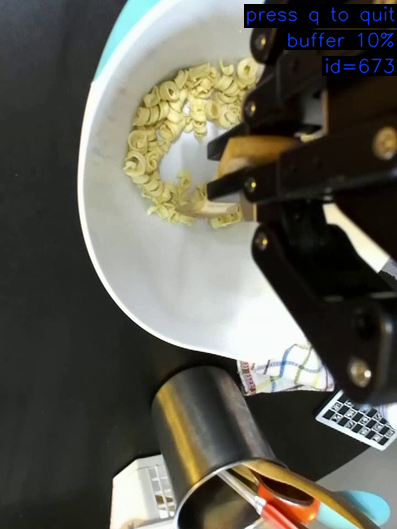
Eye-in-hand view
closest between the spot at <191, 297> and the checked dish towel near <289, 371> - The spot at <191, 297>.
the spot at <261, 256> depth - 120 mm.
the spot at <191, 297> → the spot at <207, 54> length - 211 mm.
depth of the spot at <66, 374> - 526 mm.
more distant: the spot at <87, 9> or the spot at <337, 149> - The spot at <87, 9>.
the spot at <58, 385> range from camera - 530 mm.
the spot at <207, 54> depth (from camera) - 334 mm.
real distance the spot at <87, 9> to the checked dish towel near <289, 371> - 527 mm.
